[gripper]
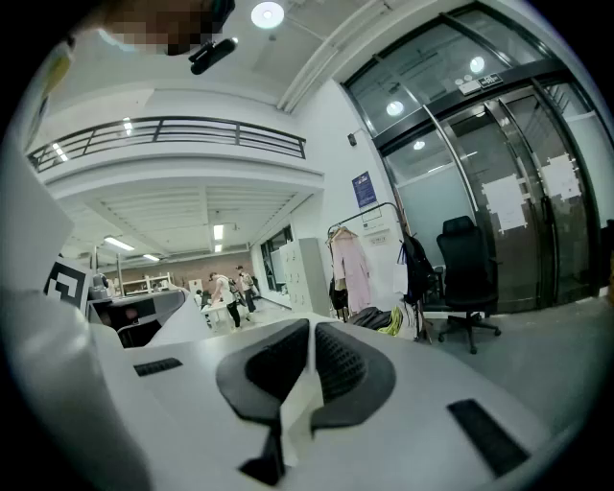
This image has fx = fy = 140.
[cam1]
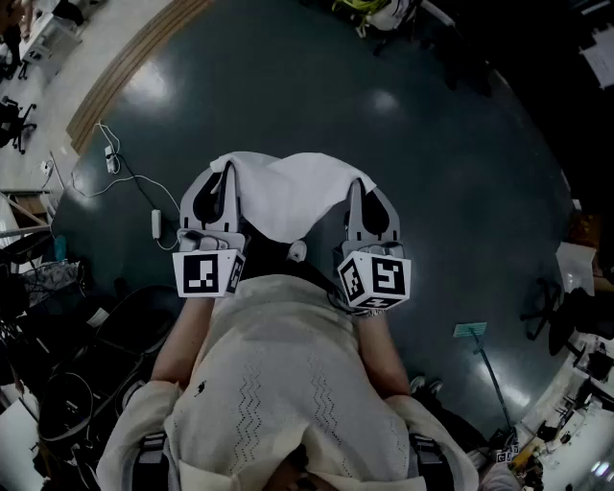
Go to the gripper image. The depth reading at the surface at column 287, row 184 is 2.18 m.
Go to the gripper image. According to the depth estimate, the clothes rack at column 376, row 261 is 1.96 m from the camera.
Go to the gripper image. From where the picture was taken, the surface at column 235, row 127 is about 1.94 m away.
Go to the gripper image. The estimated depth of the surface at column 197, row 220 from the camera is 2.89 m.
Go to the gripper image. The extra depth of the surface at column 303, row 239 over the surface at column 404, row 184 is 0.94 m.
